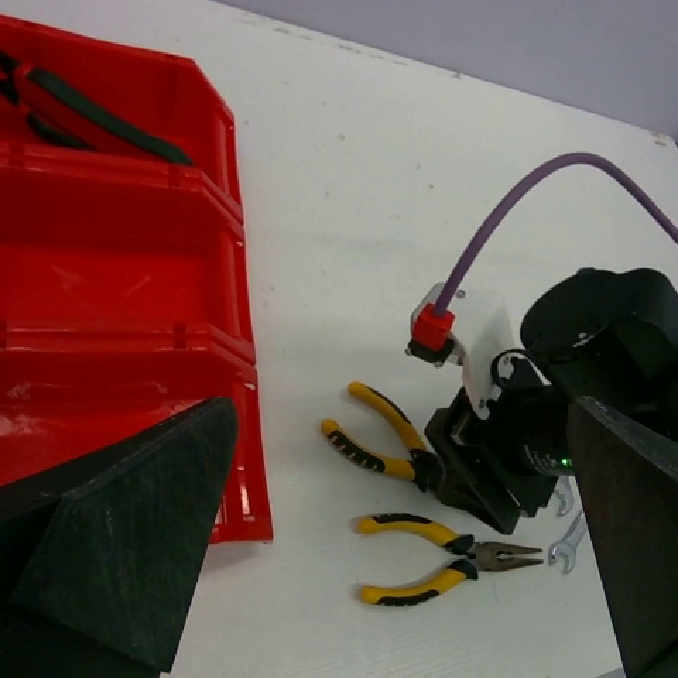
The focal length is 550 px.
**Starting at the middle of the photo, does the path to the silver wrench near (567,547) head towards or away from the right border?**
Towards

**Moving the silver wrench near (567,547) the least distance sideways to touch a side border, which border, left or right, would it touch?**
Right

